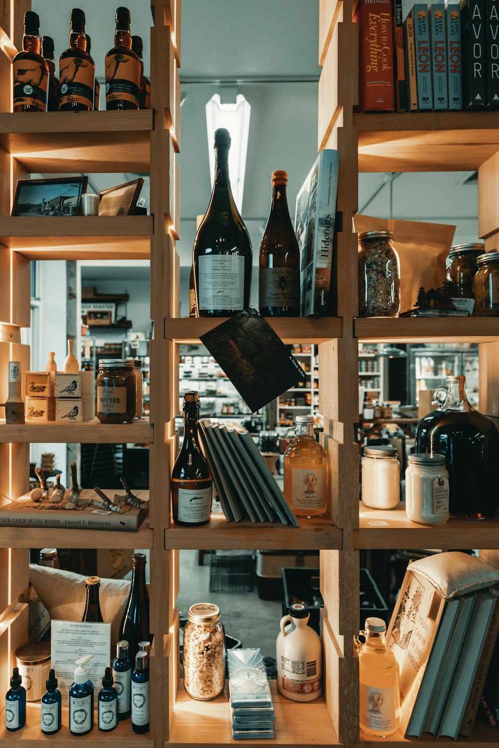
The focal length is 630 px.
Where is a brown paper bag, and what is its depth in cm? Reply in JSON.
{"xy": [414, 252], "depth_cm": 129.3}
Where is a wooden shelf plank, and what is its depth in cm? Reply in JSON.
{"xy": [280, 326], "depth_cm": 117.2}
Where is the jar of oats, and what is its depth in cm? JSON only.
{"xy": [203, 652], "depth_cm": 127.0}
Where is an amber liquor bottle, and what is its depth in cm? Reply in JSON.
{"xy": [279, 258], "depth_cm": 133.9}
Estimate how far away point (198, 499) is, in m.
1.193
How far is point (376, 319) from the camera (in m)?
1.164
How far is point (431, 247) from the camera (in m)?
1.298
